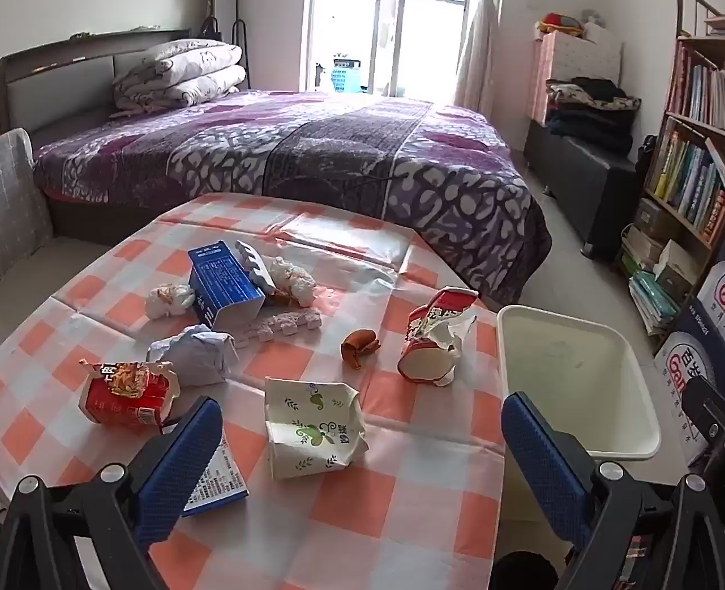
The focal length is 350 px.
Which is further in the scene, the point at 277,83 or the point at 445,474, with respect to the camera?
the point at 277,83

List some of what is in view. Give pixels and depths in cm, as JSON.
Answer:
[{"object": "table", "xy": [369, 551], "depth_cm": 20.6}]

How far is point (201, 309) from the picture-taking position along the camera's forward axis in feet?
1.241

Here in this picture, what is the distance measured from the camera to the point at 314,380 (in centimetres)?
33.5

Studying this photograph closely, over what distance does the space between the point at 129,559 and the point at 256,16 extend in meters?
3.209

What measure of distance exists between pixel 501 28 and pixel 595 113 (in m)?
1.065

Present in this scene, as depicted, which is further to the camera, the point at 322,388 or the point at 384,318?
the point at 384,318

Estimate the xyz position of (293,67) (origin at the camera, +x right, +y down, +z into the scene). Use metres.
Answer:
(-0.552, -1.826, 2.337)

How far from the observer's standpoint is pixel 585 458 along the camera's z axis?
6.9cm

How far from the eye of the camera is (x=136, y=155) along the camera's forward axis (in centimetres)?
75.3

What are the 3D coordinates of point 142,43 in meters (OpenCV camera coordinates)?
(-1.399, -1.620, 1.453)

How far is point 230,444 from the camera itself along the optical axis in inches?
10.51

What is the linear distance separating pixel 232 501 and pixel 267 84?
118.60 inches

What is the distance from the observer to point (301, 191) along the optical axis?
0.683 metres

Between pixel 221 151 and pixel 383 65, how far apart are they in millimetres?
2197

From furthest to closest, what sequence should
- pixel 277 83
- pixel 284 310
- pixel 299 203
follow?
pixel 277 83, pixel 299 203, pixel 284 310

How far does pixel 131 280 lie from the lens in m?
0.432

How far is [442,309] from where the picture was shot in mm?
345
